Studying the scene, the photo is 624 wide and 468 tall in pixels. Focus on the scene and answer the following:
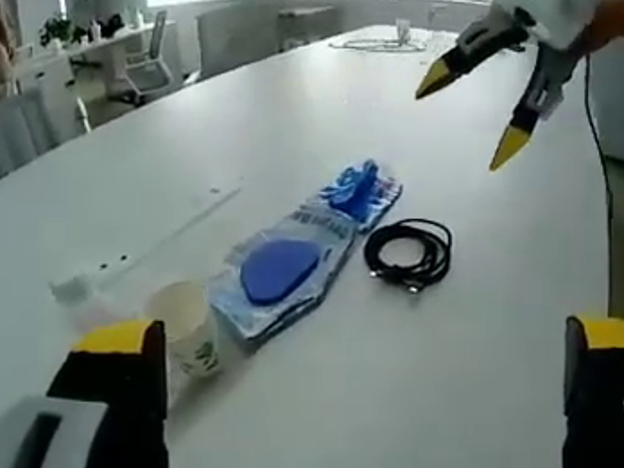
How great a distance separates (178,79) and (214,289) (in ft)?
10.269

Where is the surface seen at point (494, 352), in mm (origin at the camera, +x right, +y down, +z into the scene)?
(179, 130, 344)

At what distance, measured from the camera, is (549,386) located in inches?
11.68

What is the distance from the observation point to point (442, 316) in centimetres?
39.1

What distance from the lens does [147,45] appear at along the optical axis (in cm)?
299.3

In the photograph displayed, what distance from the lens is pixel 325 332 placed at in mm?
396

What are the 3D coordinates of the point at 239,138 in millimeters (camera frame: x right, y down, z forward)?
(-159, -198, 781)

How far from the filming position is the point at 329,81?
105.2 cm

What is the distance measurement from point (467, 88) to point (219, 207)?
77.9 cm

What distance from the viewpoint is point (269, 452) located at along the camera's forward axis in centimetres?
29.5

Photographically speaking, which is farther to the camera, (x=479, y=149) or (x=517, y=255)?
(x=479, y=149)

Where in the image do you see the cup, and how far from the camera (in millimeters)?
(187, 323), 322 millimeters

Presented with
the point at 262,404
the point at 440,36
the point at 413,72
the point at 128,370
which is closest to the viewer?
the point at 128,370

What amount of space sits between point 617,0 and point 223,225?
58.3 centimetres

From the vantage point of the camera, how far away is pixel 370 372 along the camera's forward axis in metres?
0.352

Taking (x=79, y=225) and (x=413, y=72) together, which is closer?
(x=79, y=225)

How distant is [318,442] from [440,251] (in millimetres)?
280

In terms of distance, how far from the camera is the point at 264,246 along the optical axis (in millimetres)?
490
